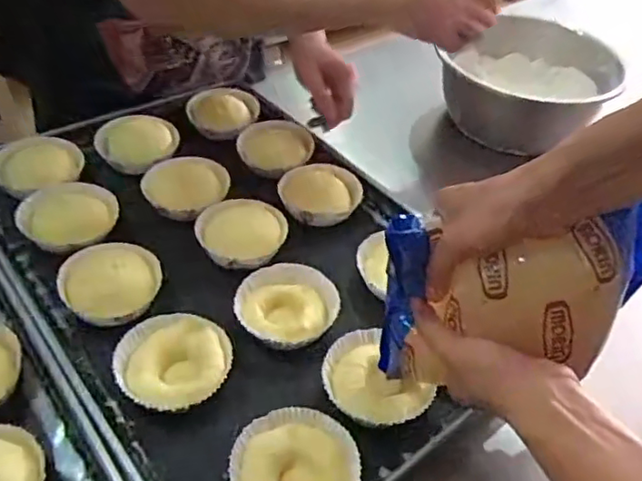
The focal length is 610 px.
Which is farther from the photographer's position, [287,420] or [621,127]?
[287,420]

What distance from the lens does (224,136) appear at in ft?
2.706

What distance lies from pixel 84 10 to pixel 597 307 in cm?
63.5

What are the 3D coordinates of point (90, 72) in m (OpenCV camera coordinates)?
(-0.298, -0.218, 0.795)

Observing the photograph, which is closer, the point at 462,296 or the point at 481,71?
the point at 462,296

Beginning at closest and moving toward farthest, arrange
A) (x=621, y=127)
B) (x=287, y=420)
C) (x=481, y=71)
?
(x=621, y=127), (x=287, y=420), (x=481, y=71)

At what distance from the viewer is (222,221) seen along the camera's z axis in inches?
26.35

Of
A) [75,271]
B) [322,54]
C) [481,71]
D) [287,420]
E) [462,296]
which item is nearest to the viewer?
[462,296]

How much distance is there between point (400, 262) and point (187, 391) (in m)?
0.215

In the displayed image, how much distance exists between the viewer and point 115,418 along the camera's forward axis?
20.91 inches

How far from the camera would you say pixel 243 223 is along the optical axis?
0.673 m

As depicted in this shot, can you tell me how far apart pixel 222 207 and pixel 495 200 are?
347 millimetres

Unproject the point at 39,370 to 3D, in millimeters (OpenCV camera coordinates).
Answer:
(-248, 115, 549)

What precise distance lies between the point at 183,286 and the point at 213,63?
1.163 ft

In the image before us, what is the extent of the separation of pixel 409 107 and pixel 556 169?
3.627 feet

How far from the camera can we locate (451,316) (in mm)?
470

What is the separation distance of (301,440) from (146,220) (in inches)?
12.89

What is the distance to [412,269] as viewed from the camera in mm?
478

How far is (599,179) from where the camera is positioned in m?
0.407

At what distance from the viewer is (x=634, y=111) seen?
39.3 cm

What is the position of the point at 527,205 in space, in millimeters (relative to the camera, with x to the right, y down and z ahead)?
(146, -25, 421)

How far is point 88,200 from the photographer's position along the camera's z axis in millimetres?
696

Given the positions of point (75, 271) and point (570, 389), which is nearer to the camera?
point (570, 389)
